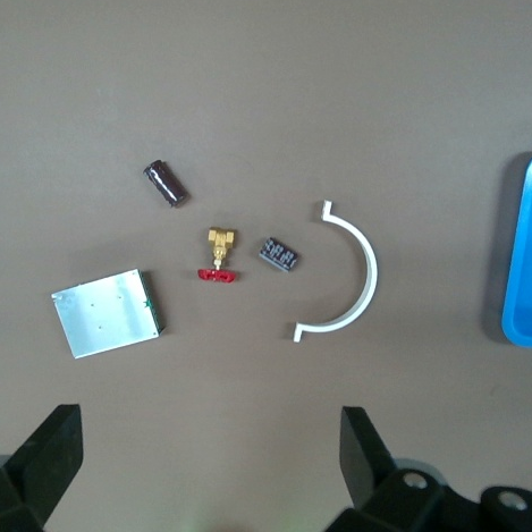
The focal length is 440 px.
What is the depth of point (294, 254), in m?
0.594
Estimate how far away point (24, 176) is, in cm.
62.3
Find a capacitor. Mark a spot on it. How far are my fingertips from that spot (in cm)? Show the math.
Where the fingertips would meet: at (210, 430), depth ≈ 16.4 cm
Capacitor: at (167, 183), depth ≈ 59.0 cm
Ahead = object depth − fingertip depth = 59.0 − 16.4 = 42.6 cm
Right of the fingertips ≈ -8.5 cm
Down from the fingertips ≈ -17.1 cm
Distance = √(ahead² + right² + down²) = √(42.6² + (-8.5)² + (-17.1)²) = 46.7 cm
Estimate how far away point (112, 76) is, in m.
0.595
